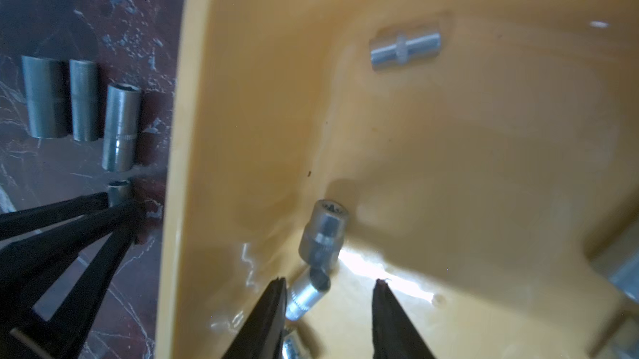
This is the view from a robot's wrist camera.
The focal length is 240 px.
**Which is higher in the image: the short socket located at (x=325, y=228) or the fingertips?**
the short socket located at (x=325, y=228)

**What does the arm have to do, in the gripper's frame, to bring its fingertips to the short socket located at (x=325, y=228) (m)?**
left by 0.001 m, then up by 0.016 m, then forward by 0.016 m

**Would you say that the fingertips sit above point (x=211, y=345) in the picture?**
yes

